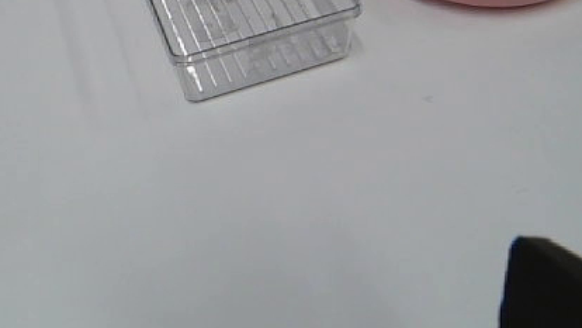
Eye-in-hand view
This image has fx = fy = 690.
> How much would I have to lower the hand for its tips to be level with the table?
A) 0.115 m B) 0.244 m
B)
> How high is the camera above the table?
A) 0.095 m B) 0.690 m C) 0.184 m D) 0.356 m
D)
